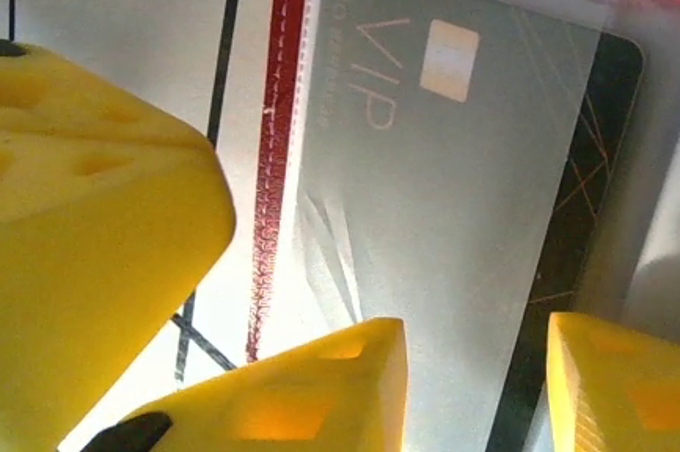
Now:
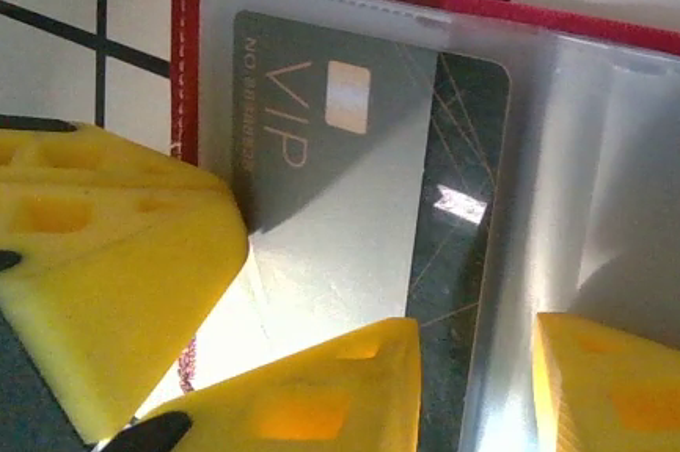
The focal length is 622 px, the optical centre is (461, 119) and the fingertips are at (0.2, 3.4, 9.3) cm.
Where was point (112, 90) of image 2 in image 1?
[246, 5]
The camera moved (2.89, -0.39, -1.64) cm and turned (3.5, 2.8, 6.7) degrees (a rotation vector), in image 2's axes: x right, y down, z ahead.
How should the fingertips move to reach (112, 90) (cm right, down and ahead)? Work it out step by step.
Same point in image 1: (246, 5)
Lens distortion: small
With the camera's turn undone = (246, 5) rotated by (-3.5, -2.8, -6.7) degrees = (203, 70)
Disparity in x = 203 - 112 = 91 px
Pixels from centre = 203 - 461 = -258 px
Depth = (focal length * move right - pixels from centre * move ahead) / disparity = (622 * 2.89 - (-258) * (-1.64)) / 91 = (1797.58 - 423.12) / 91 = 1374.46 / 91 = 15.1 cm
Right of the camera = (x - centre x) * depth / focal length = (112 - 461) * 15.1 / 622 = -8.5 cm
Down from the camera = (y - centre y) * depth / focal length = (90 - 119) * 15.1 / 622 = -0.7 cm
From the fingertips = (right, down, depth) - fingertips = (-8.5, -0.7, 15.1) - (0.2, 3.4, 9.3) = (-8.7, -4.1, 5.8) cm
If I closed now, would that point be between the fingertips? no
